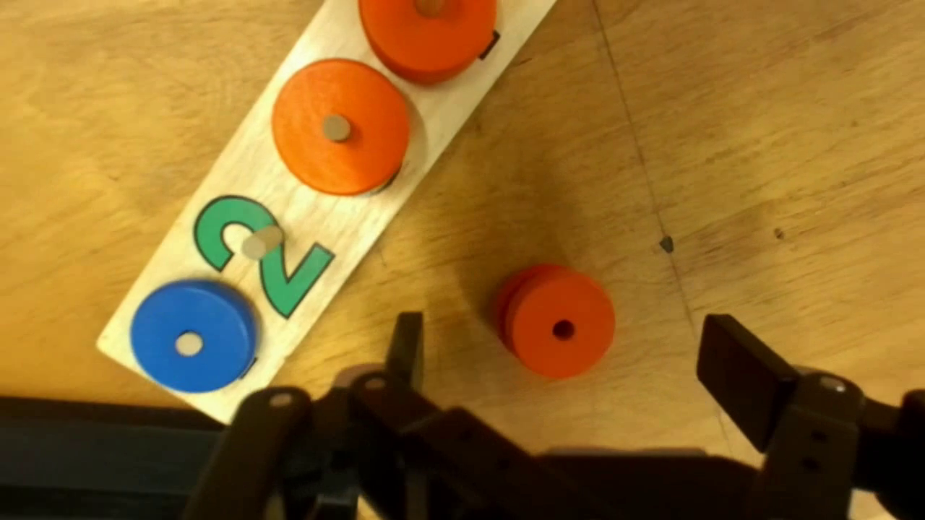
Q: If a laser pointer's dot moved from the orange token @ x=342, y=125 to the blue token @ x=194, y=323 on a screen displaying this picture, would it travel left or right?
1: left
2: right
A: 1: left
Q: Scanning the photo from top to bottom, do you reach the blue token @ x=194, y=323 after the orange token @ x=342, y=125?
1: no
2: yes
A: 2: yes
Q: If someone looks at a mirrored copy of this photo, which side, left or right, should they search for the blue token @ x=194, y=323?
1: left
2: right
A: 2: right
